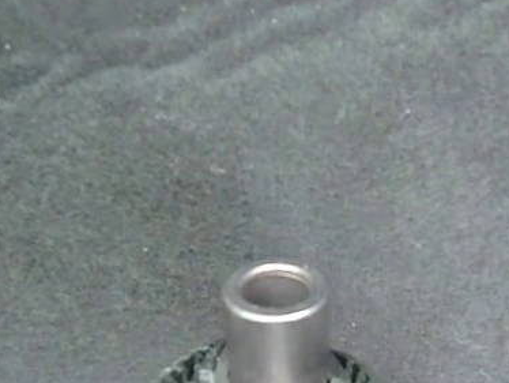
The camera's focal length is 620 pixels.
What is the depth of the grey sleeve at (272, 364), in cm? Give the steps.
Actual size ≈ 2.0 cm
Endpoints: (228, 370), (334, 357)
Apparent size = √((334 − 228)² + (370 − 357)²) = 107 px
Distance = focal length × actual size ÷ apparent size = 620 × 2.0 ÷ 107 = 11.6 cm
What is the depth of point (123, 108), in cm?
13.1
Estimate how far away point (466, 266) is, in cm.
13.9
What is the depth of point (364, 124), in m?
0.129
